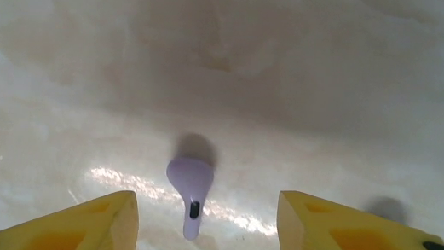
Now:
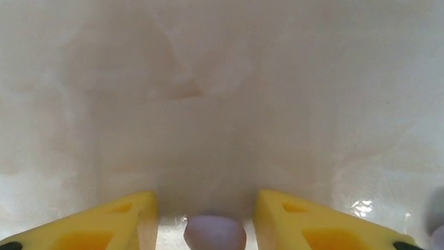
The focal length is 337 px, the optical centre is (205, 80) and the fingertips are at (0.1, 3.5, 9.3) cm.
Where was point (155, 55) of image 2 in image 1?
[205, 31]
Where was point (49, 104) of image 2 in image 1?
[114, 41]
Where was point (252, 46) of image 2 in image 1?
[278, 47]
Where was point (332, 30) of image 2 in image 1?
[337, 55]
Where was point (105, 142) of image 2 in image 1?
[145, 82]
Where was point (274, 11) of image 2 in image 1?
[302, 27]
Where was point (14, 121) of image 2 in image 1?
[83, 45]
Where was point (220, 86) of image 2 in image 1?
[244, 69]
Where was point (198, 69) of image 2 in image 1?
[232, 51]
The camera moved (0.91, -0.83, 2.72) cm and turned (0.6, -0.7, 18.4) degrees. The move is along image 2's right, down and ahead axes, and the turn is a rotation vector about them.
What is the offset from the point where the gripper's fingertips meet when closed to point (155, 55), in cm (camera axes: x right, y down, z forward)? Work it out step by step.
In image 1: (205, 31)
Lens distortion: small
Corrected for the turn = (205, 31) rotated by (-0.6, 0.7, -18.4) degrees = (194, 36)
Shift in x = 194 - 155 = 39 px
Pixels from centre = 194 - 205 = -11 px
Depth = (focal length * move right - pixels from centre * move ahead) / shift = (337 * 0.91 - (-11) * 2.72) / 39 = (306.67 - (-29.92)) / 39 = 336.59 / 39 = 8.6 cm
Right of the camera = (x - centre x) * depth / focal length = (155 - 205) * 8.6 / 337 = -1.3 cm
Down from the camera = (y - centre y) * depth / focal length = (55 - 80) * 8.6 / 337 = -0.6 cm
Offset = (right, down, depth) - fingertips = (-1.3, -0.6, 8.6) - (0.1, 3.5, 9.3) = (-1.4, -4.1, -0.7) cm
Between the fingers? no
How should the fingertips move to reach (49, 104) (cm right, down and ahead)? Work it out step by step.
In image 1: (114, 41)
Lens distortion: small
Corrected for the turn = (114, 41) rotated by (-0.6, 0.7, -18.4) degrees = (111, 75)
Shift in x = 111 - 49 = 62 px
Pixels from centre = 111 - 205 = -94 px
Depth = (focal length * move right - pixels from centre * move ahead) / shift = (337 * 0.91 - (-94) * 2.72) / 62 = (306.67 - (-255.68)) / 62 = 562.35 / 62 = 9.1 cm
Right of the camera = (x - centre x) * depth / focal length = (49 - 205) * 9.1 / 337 = -4.2 cm
Down from the camera = (y - centre y) * depth / focal length = (104 - 80) * 9.1 / 337 = 0.6 cm
Offset = (right, down, depth) - fingertips = (-4.2, 0.6, 9.1) - (0.1, 3.5, 9.3) = (-4.3, -2.9, -0.2) cm
Between the fingers? no
